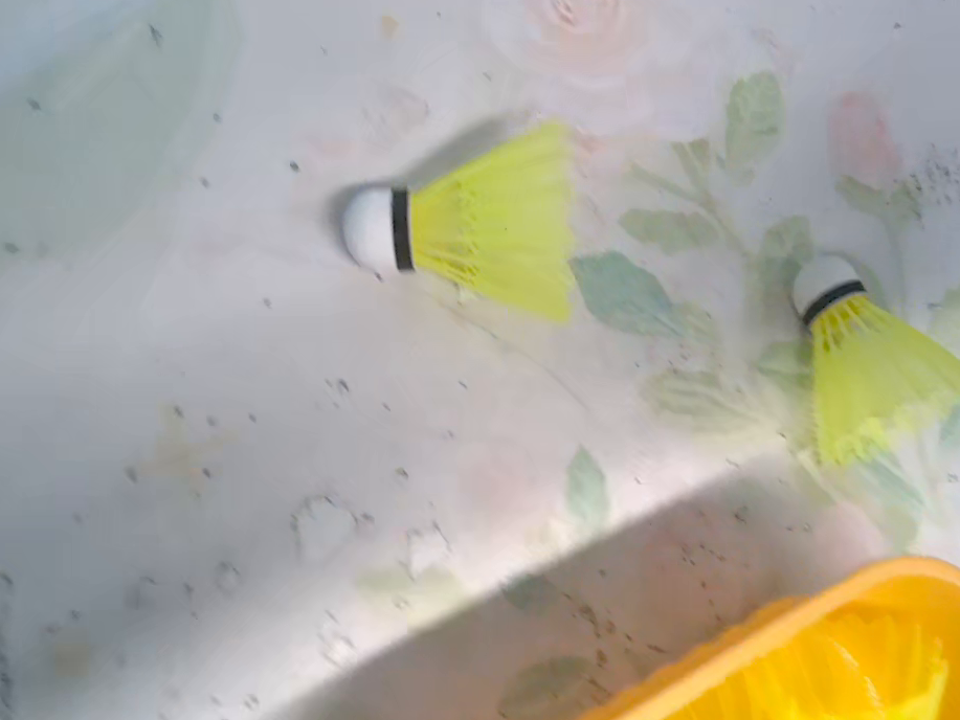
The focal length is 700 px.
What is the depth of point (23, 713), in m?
0.196
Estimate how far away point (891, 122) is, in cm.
35.1
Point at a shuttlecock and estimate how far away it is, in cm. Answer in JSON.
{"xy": [485, 228], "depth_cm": 23.8}
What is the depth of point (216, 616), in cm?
21.5
